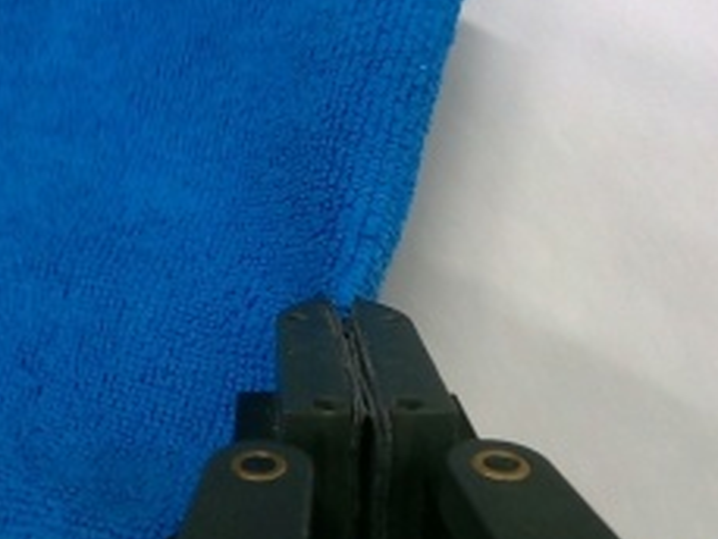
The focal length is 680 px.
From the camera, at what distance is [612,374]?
13.0 centimetres

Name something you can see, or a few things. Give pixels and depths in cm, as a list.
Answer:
- folded blue cloth (101,233): 15.0 cm

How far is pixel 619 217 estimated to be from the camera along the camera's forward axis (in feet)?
0.471

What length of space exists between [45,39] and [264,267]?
0.096 metres

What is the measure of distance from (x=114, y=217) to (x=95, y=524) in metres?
0.072

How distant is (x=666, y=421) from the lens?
0.126 meters

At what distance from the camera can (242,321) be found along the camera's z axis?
130mm

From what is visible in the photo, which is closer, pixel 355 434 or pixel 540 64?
pixel 355 434

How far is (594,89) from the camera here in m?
0.158

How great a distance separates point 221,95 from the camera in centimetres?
16.3

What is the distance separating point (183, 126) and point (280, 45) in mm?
30

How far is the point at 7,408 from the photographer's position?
125 mm

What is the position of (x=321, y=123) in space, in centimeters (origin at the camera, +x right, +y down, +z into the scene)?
(-0.8, -3.0, 14.3)

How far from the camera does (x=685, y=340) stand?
13.2 cm

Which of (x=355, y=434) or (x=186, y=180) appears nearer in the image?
(x=355, y=434)

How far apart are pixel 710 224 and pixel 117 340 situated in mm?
119

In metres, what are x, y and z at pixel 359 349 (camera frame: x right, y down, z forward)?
(0.000, 0.011, 0.094)
